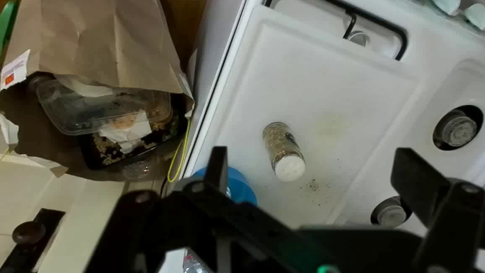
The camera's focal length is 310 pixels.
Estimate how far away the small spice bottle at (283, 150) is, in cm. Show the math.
True span ≈ 4.0 cm
Edges: (269, 157), (298, 145)
Apparent span = √((298 - 269)² + (157 - 145)²) = 31 px
Distance = focal length · true span / apparent span = 310 · 4.0 / 31 = 40.0 cm
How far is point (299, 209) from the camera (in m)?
0.55
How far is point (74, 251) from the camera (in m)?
0.57
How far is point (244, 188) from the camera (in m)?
0.45
